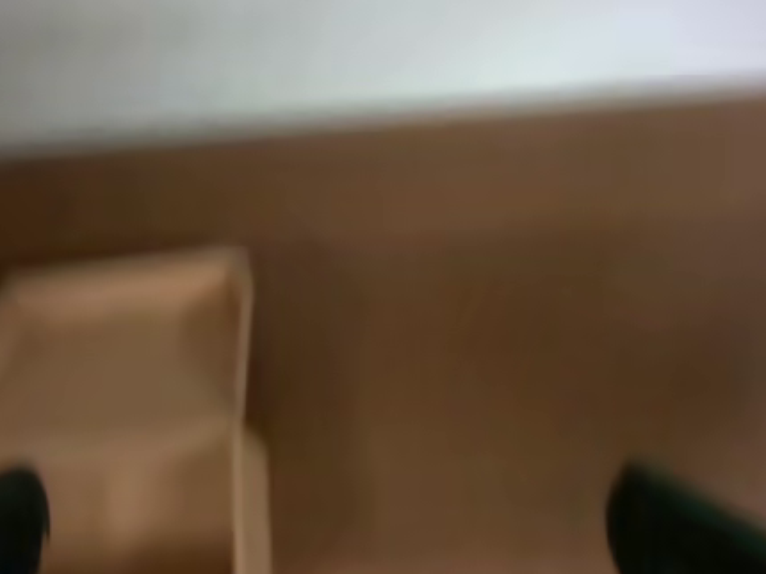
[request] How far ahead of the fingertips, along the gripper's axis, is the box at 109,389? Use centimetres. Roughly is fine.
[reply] 29 cm
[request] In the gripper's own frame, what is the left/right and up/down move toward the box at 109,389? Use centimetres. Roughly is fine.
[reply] 17 cm to the left, then 19 cm down
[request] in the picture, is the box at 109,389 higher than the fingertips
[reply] yes
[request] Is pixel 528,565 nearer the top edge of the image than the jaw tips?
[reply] no
